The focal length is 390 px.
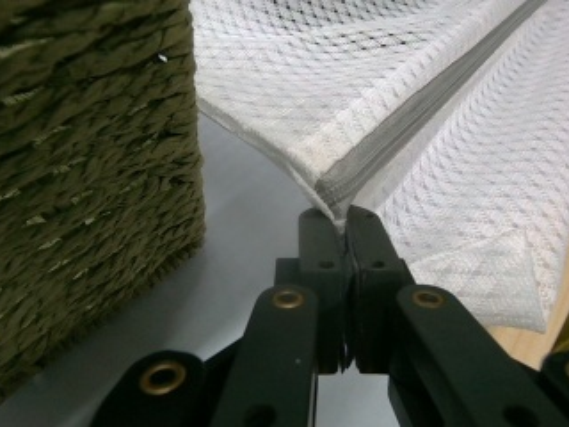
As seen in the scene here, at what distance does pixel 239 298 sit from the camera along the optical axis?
147 mm

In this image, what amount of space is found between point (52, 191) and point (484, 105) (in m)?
0.193

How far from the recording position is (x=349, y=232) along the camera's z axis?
0.093 metres

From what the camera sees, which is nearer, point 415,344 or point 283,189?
point 415,344

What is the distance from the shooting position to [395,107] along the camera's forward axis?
148mm

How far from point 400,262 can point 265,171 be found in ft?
0.352

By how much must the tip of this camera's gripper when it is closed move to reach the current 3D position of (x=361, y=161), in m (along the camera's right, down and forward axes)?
(0.011, -0.025, 0.013)

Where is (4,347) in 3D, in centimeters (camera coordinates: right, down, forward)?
(-6.9, 3.3, 9.6)

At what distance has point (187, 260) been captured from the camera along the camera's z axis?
5.87 inches

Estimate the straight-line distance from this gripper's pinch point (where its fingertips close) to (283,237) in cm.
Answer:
5.2

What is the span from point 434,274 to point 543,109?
13.0 cm

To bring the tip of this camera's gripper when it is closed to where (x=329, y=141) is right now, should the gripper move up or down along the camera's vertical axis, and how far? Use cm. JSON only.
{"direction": "up", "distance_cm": 2.9}

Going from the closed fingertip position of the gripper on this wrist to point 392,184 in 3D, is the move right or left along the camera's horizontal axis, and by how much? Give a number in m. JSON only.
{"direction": "right", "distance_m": 0.027}

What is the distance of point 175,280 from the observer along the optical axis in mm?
145

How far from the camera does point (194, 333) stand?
0.138 m

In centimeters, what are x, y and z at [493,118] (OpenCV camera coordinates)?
(10.2, -4.7, 18.4)

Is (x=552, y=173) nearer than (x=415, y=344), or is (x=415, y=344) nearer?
(x=415, y=344)

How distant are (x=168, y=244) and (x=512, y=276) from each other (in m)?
0.106

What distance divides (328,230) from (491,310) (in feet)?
0.187

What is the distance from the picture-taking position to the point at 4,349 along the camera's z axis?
9.7cm

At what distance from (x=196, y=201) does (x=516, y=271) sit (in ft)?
0.321

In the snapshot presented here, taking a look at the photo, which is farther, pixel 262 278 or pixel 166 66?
pixel 262 278

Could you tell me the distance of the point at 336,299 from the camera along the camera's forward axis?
0.078 meters

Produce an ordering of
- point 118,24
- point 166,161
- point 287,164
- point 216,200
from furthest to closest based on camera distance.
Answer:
point 216,200
point 287,164
point 166,161
point 118,24

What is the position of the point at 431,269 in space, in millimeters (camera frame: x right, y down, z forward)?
(46, 17, 118)

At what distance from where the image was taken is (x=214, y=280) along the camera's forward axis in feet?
0.486

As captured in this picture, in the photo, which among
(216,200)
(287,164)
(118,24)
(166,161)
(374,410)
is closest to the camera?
(118,24)
